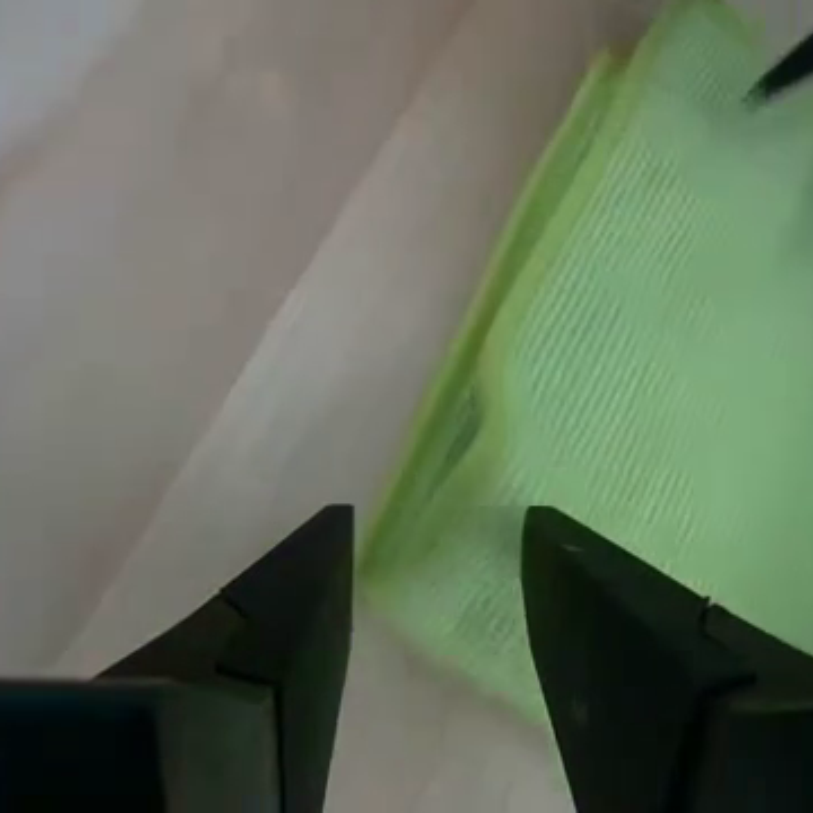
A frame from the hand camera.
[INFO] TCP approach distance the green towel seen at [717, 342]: 5.4 cm
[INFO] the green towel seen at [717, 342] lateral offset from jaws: 6.2 cm to the right
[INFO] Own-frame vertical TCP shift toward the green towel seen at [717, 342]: up
